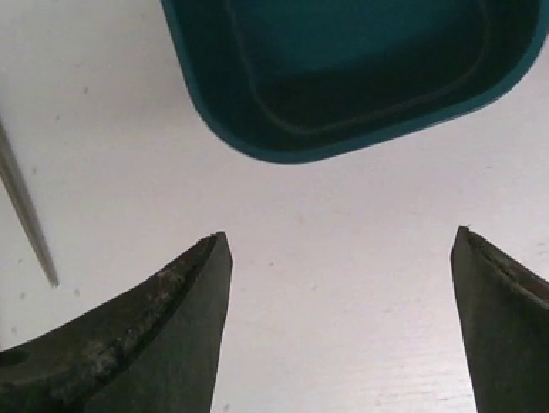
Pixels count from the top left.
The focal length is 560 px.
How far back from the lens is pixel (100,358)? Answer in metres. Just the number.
0.076
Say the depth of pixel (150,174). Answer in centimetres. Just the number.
33.4
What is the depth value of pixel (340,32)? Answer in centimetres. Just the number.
29.8
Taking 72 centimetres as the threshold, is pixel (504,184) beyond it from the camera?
No.
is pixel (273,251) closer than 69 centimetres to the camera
Yes.
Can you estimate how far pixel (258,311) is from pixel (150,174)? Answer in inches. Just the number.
4.0
